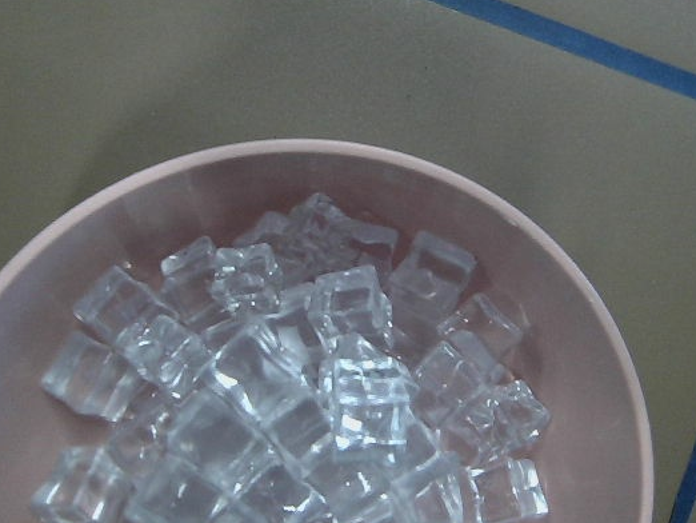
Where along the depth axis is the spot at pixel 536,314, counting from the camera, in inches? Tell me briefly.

Looks like 7.9 inches.

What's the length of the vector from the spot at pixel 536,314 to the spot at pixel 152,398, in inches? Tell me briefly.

About 5.2 inches, straight-line.

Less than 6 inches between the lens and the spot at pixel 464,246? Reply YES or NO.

NO

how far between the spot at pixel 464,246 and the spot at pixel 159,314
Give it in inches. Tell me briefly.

4.1 inches or so.

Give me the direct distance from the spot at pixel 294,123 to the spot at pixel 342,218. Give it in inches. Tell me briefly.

My estimate is 2.6 inches.

